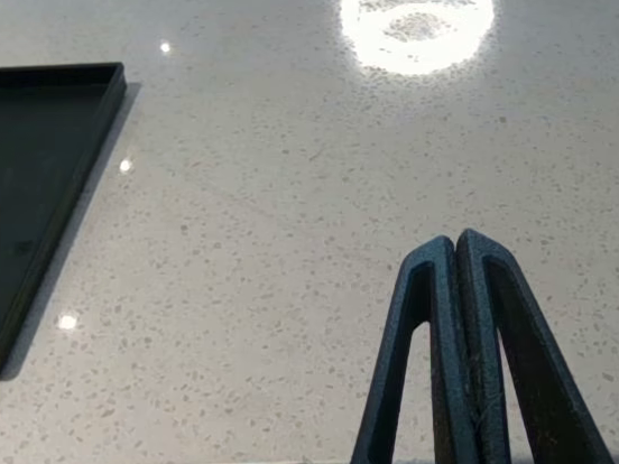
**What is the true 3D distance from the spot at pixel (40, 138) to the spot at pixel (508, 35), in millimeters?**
roughly 317 mm

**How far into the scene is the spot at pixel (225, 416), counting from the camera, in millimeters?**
I'd say 316 mm.

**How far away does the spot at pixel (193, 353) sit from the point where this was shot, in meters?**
Roughly 0.343 m.

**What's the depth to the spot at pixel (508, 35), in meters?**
About 0.495 m from the camera.

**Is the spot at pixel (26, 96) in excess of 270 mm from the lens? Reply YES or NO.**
YES

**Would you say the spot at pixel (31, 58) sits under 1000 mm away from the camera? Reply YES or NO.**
YES

